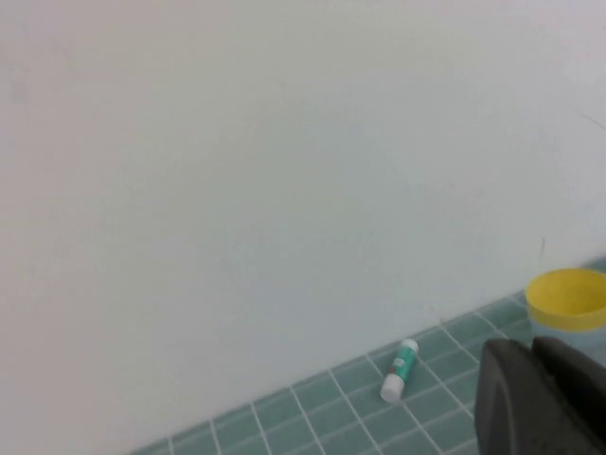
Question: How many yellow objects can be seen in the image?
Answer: There is one yellow object in the image.

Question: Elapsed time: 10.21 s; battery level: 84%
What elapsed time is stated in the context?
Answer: 10.21 s

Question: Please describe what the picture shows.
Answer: The picture shows a dark surface marked with a grid of pale lines in front of a plain pale wall, with a small white and green tube, a yellow cup-like object above a light blue one, and part of a dark gripper at the lower right.

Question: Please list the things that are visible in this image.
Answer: Wall, tiled surface, glue stick, cups, dark gripper

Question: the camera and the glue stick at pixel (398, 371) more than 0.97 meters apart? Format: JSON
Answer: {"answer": false}

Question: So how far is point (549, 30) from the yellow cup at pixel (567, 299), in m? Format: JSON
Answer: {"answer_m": 0.284}

